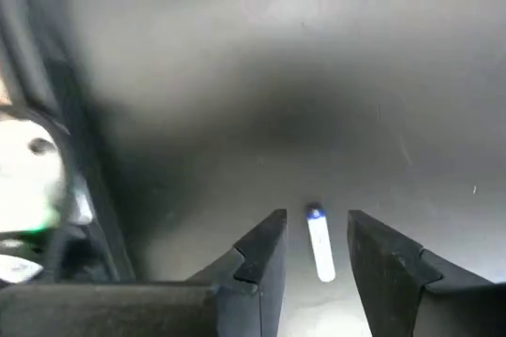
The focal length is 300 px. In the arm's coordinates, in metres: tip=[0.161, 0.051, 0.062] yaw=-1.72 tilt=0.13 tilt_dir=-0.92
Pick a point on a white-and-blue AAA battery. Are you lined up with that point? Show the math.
White-and-blue AAA battery: pixel (316, 213)
Spot straight below the gripper: (297, 179)
Offset right in the picture ≈ 0.010 m
Offset up in the picture ≈ -0.019 m
Picture right, in the arm's axes = (cos(yaw), sin(yaw)) = (cos(-1.72), sin(-1.72)) = (-0.149, -0.989)
Picture up, in the arm's axes = (-sin(yaw), cos(yaw)) = (0.989, -0.149)
Move = offset right × picture right + offset up × picture up = 0.010 × (-0.149, -0.989) + (-0.019) × (0.989, -0.149) = (-0.020, -0.007) m
Target = tip + move = (0.161, 0.051) + (-0.020, -0.007) = (0.141, 0.044) m
Length of the move = √((-0.020)² + (-0.007)²) = 0.021 m
Lined up (within 0.02 m)? 0.021 ≥ 0.02, so no
